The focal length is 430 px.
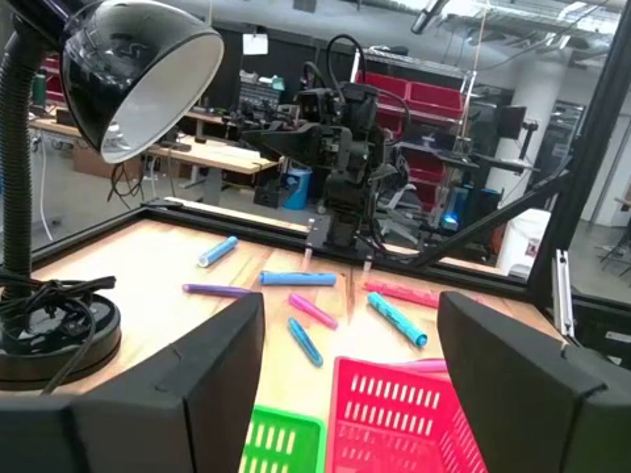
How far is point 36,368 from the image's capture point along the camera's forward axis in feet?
1.10

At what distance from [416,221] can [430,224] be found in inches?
9.74

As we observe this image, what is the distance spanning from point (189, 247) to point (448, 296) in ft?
2.09

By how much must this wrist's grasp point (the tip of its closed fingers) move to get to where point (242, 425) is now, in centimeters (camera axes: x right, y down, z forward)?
(-2.5, 1.8, -2.4)

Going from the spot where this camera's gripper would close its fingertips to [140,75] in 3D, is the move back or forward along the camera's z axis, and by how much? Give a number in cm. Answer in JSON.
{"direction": "forward", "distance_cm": 16.6}

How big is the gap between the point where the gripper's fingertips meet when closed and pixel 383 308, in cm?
49.7

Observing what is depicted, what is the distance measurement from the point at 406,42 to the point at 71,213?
3943 millimetres

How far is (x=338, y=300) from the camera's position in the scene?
612mm

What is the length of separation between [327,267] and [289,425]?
18.26 inches

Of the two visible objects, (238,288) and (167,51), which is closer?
(167,51)

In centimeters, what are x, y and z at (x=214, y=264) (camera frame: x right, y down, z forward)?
(-15.2, 4.3, 64.4)

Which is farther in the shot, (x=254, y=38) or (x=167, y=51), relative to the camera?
(x=254, y=38)

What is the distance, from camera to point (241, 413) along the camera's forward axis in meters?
0.08

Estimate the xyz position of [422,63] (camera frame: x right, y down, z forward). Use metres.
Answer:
(1.157, -1.867, 4.591)

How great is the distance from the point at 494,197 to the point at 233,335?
4.30 meters

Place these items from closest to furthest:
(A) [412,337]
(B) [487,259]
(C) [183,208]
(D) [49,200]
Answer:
(A) [412,337]
(C) [183,208]
(D) [49,200]
(B) [487,259]

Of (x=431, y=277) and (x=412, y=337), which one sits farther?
(x=431, y=277)

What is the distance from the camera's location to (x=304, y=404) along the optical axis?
0.38m

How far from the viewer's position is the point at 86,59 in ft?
0.91

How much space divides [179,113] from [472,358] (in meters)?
0.35

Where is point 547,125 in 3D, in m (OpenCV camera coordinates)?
(2.592, -1.241, 4.724)

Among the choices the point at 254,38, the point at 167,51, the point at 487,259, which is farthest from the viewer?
the point at 254,38

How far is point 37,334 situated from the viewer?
35.2 centimetres

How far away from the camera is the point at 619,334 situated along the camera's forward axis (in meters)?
0.75

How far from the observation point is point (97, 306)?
0.41 meters

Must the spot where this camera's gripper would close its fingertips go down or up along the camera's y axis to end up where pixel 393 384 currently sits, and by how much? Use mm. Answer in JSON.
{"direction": "down", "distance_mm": 104}

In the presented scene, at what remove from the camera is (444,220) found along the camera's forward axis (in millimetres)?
4305
